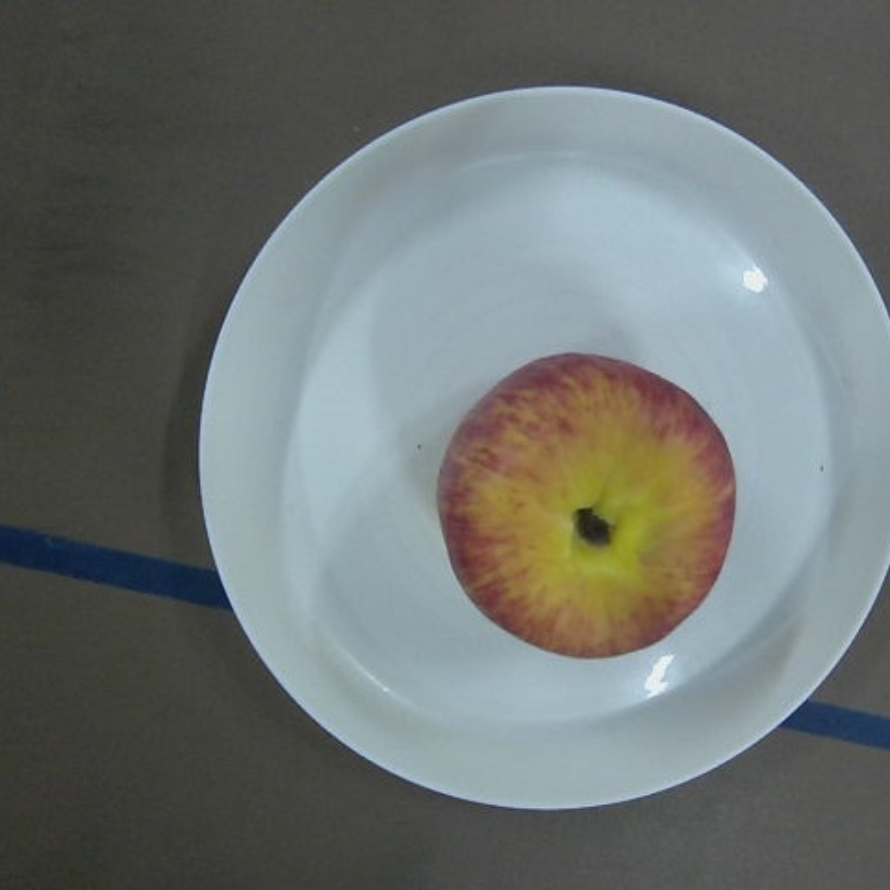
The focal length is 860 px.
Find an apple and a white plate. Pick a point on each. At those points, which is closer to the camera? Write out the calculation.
Apple: at (588, 507), depth ≈ 17.9 cm
White plate: at (401, 279), depth ≈ 22.4 cm
Depths: 17.9 < 22.4
Closer: apple
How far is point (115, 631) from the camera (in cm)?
22.8
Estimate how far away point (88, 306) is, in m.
0.222
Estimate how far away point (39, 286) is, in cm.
22.0
